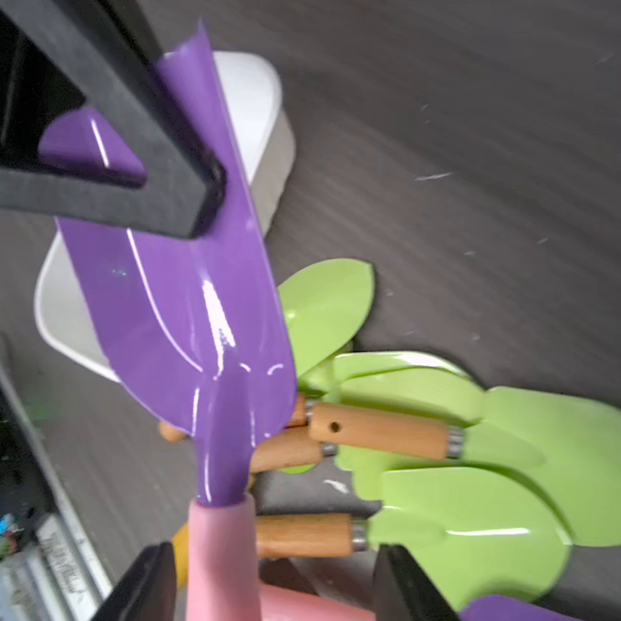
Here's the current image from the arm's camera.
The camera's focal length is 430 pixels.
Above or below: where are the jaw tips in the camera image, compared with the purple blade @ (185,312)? below
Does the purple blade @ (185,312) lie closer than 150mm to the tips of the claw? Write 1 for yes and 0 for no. 1
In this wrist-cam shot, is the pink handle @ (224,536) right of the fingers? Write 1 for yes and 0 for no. 0
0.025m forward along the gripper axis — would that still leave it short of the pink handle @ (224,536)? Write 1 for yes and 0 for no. 0
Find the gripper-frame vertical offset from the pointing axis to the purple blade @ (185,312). 37mm up
